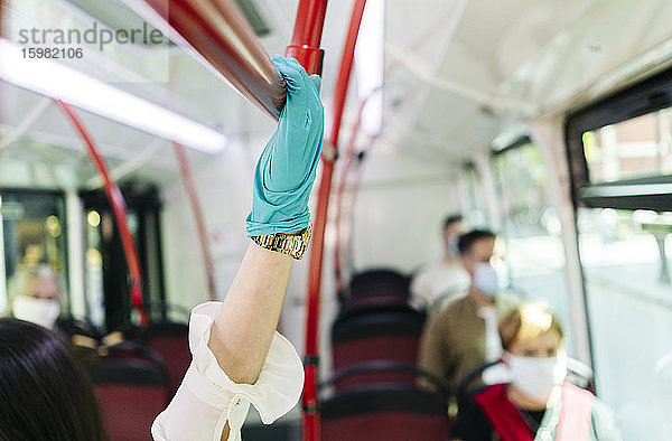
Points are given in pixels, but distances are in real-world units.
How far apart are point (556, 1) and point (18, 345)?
143 centimetres

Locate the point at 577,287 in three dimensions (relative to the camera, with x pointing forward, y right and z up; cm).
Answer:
(276, 112, -31)

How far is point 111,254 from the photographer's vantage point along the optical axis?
4.19 metres

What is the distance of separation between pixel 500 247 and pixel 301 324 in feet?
7.83

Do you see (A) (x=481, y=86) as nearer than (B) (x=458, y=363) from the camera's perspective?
Yes

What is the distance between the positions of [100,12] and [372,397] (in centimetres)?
178

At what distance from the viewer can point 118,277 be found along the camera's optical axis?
4168 millimetres

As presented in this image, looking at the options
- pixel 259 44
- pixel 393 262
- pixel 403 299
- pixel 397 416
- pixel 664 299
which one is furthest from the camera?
pixel 393 262

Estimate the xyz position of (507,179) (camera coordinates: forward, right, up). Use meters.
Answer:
(5.14, 1.48, 0.35)

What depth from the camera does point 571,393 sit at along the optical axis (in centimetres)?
186

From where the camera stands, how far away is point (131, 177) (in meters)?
3.92

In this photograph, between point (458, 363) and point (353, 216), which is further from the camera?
point (353, 216)

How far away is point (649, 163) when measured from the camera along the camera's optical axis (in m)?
2.04

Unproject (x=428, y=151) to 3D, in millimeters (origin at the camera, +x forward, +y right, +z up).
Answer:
(6500, 1004, 749)

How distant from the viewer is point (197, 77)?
218cm

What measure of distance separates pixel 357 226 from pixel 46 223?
450 cm

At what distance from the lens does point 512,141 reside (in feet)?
14.3

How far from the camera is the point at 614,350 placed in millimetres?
2525

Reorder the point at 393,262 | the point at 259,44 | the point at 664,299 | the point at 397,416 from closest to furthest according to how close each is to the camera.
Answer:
the point at 259,44 → the point at 664,299 → the point at 397,416 → the point at 393,262

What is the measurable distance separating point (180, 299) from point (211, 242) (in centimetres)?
54

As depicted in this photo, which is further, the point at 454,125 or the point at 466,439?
the point at 454,125

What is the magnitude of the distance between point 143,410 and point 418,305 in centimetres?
470

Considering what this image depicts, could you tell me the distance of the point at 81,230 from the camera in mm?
4160
